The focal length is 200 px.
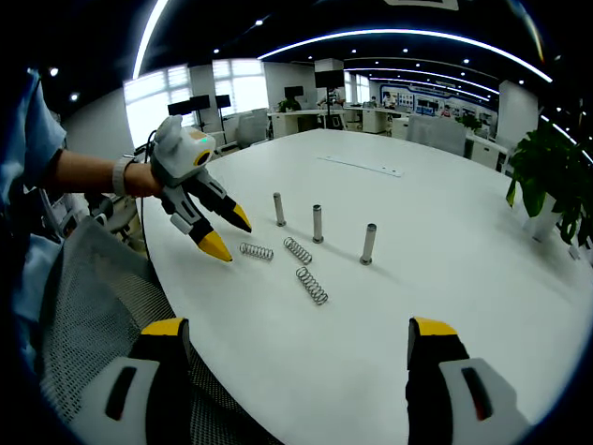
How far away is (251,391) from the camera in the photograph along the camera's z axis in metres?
0.130

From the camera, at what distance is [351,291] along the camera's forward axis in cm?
22.0

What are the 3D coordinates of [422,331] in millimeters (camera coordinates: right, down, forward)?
(64, 55, 75)

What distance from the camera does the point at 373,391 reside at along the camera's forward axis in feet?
0.391

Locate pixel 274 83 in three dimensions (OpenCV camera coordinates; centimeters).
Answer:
(-68.0, -411.7, 478.7)

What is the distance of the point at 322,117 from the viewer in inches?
147.88

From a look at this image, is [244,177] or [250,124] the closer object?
[244,177]

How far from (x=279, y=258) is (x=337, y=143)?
0.734 meters

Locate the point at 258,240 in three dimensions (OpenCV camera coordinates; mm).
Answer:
(-63, 29, 319)

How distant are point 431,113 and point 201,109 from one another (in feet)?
23.414

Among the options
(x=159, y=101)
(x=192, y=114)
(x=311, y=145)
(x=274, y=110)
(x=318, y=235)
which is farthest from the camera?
(x=274, y=110)

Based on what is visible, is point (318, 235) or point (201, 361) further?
point (318, 235)

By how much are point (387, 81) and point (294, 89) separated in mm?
3865

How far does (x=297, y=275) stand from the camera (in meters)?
0.244

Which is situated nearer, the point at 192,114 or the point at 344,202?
the point at 344,202

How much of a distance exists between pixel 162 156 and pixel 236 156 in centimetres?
66.0

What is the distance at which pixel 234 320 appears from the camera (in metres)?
0.199

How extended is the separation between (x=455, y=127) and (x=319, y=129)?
3.193 feet

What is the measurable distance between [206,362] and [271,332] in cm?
8.1

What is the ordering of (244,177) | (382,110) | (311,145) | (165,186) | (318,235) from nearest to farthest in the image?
(165,186) < (318,235) < (244,177) < (311,145) < (382,110)

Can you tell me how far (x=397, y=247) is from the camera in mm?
271

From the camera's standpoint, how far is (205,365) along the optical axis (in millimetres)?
157

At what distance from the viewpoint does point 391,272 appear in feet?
0.772
